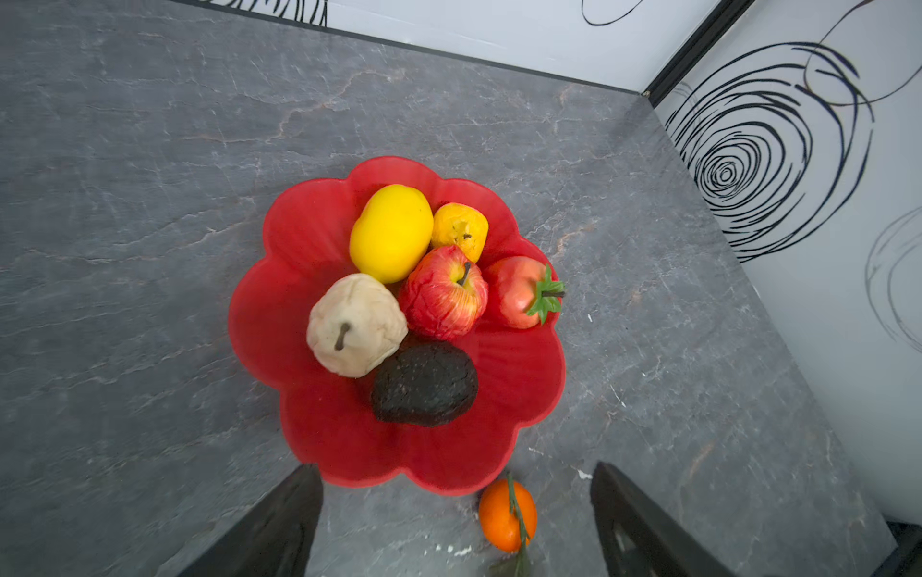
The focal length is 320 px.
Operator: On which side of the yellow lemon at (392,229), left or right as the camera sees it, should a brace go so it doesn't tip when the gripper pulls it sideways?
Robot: right
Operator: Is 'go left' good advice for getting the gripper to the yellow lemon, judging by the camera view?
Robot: yes
